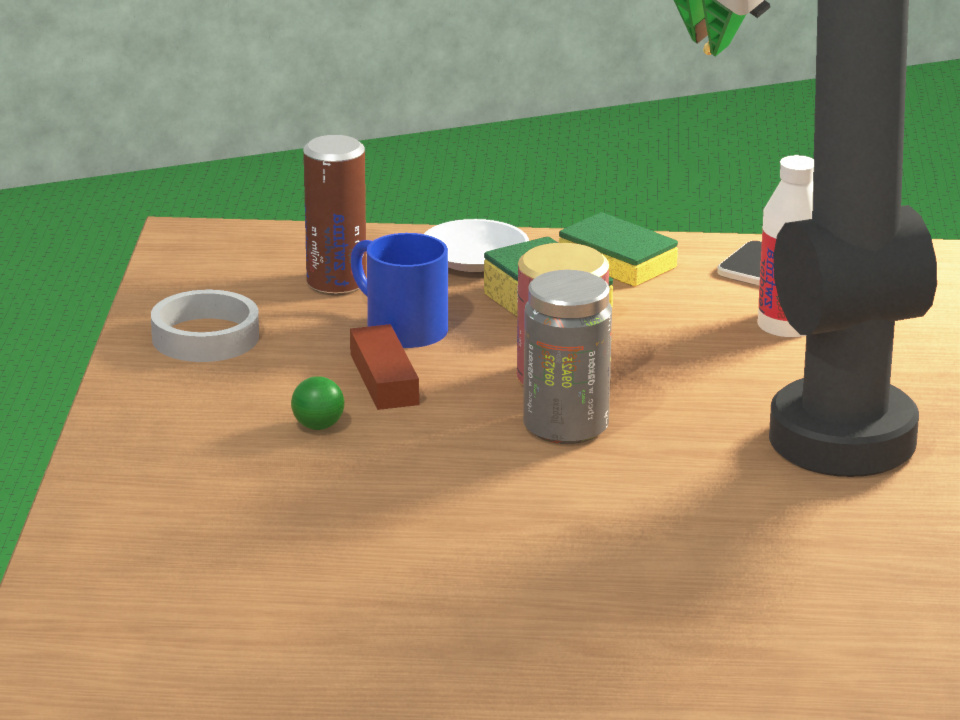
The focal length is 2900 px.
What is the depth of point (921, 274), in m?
2.214
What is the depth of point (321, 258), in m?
2.535
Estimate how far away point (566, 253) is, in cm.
237.0
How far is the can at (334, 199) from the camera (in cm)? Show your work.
Actual size ≈ 14.0 cm
Edge pixels: (333, 135), (336, 294)
Size in the image = √((336 − 333)² + (294 − 135)²) = 159 px
Distance from the camera = focal length × actual size / size in the image = 2900 × 14.0 / 159 = 255.3 cm
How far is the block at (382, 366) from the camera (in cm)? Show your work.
Actual size ≈ 4.1 cm
Edge pixels: (362, 377), (406, 355)
Size in the image = √((406 − 362)² + (377 − 355)²) = 49 px
Distance from the camera = focal length × actual size / size in the image = 2900 × 4.1 / 49 = 242.7 cm
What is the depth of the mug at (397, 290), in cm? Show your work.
Actual size ≈ 7.5 cm
Edge pixels: (361, 290), (447, 290)
Size in the image = 447 − 361 = 86 px
Distance from the camera = focal length × actual size / size in the image = 2900 × 7.5 / 86 = 252.9 cm
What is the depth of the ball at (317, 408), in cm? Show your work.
Actual size ≈ 4.2 cm
Edge pixels: (317, 376), (317, 429)
Size in the image = 429 − 376 = 53 px
Distance from the camera = focal length × actual size / size in the image = 2900 × 4.2 / 53 = 229.8 cm
